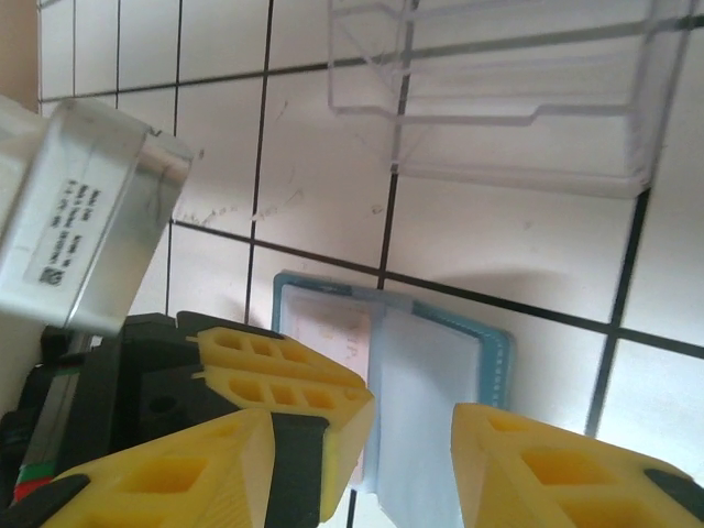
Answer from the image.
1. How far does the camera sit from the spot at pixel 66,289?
~3.1 inches.
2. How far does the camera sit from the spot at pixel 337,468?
~4.9 inches.
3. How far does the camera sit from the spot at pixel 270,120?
~10.0 inches.
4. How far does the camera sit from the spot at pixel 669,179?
~5.4 inches.
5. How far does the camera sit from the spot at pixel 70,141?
~2.8 inches.
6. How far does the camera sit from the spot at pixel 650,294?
~5.6 inches.
